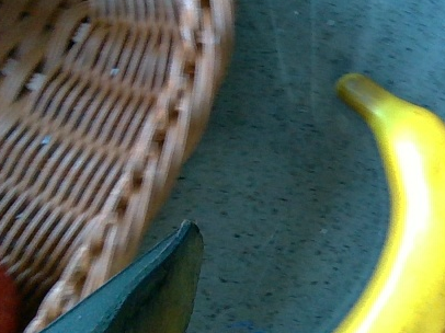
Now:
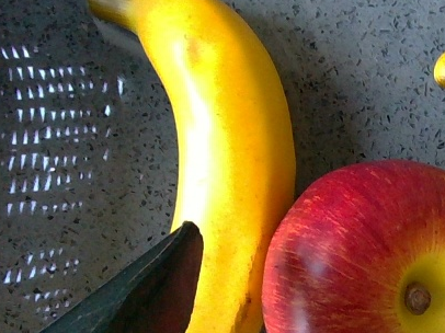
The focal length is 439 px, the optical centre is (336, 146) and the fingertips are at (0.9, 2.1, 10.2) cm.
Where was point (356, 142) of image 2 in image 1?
out of view
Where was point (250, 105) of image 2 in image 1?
out of view
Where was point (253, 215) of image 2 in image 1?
out of view
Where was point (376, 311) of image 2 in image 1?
out of view
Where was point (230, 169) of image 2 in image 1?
[442, 269]
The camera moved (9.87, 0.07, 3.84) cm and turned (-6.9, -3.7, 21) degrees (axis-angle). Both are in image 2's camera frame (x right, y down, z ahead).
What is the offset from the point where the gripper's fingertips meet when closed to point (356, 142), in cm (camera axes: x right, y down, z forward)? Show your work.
In image 1: out of view, so can't triangulate
Estimated depth ≈ 17.7 cm
Right of the camera = (x − centre x) × depth ÷ focal length = (356 − 336) × 17.7 ÷ 439 = 0.8 cm
Down from the camera = (y − centre y) × depth ÷ focal length = (142 − 146) × 17.7 ÷ 439 = -0.2 cm
From the fingertips = (right, down, depth) − fingertips = (0.8, -0.2, 17.7) − (0.9, 2.1, 10.2) = (-0.1, -2.3, 7.5) cm
Would closing now pinch that exact spot? no
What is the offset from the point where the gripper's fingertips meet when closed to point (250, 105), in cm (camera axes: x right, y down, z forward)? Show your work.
In image 1: out of view, so can't triangulate
Estimated depth ≈ 14.6 cm
Right of the camera = (x − centre x) × depth ÷ focal length = (250 − 336) × 14.6 ÷ 439 = -2.9 cm
Down from the camera = (y − centre y) × depth ÷ focal length = (105 − 146) × 14.6 ÷ 439 = -1.4 cm
From the fingertips = (right, down, depth) − fingertips = (-2.9, -1.4, 14.6) − (0.9, 2.1, 10.2) = (-3.8, -3.5, 4.4) cm
Would closing now pinch that exact spot? no
